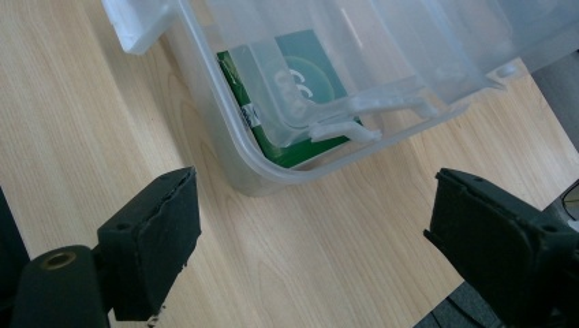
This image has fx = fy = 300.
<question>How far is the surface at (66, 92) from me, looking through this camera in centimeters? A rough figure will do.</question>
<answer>Around 22 cm</answer>
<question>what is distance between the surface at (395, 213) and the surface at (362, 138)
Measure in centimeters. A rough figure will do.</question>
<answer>Around 14 cm</answer>
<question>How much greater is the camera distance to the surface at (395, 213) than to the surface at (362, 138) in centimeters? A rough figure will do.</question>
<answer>Around 11 cm</answer>
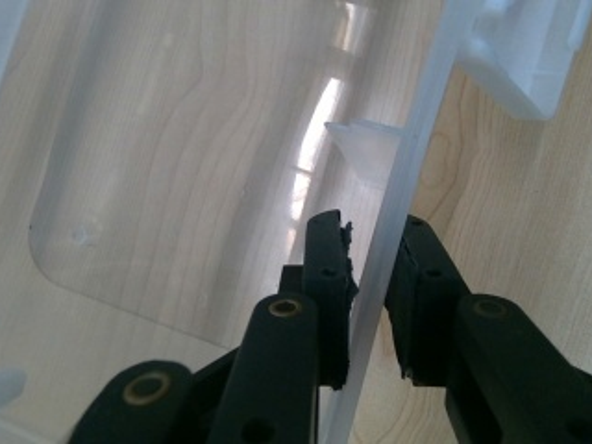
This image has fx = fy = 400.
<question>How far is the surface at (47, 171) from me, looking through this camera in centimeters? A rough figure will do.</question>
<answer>Around 22 cm</answer>
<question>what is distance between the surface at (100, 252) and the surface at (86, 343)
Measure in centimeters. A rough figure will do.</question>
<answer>Around 5 cm</answer>
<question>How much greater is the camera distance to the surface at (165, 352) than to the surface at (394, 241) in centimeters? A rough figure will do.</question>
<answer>Around 11 cm</answer>
